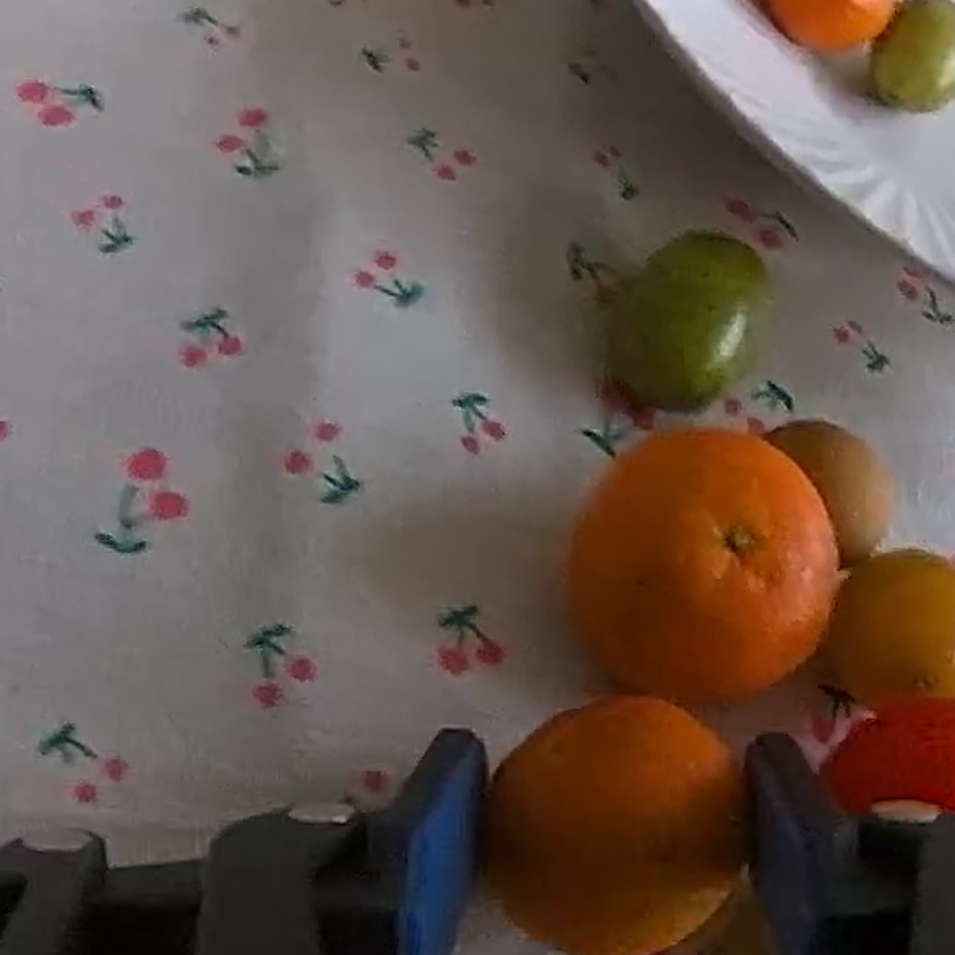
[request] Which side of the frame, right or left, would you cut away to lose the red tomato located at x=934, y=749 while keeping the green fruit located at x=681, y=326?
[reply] right
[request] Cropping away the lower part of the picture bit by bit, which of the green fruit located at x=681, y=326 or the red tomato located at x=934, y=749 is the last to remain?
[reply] the green fruit
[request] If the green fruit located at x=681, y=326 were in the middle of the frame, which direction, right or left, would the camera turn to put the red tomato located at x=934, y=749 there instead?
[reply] right
